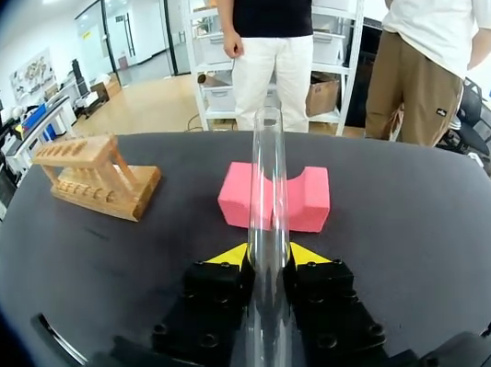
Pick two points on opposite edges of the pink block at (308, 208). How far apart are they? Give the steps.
True size ≈ 5.5 cm
Opposite edges: (308, 166), (308, 232)
Size in pixels = 232 - 166 = 66 px
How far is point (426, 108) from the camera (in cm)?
48.8
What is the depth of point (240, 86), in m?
0.89
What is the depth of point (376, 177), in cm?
21.0
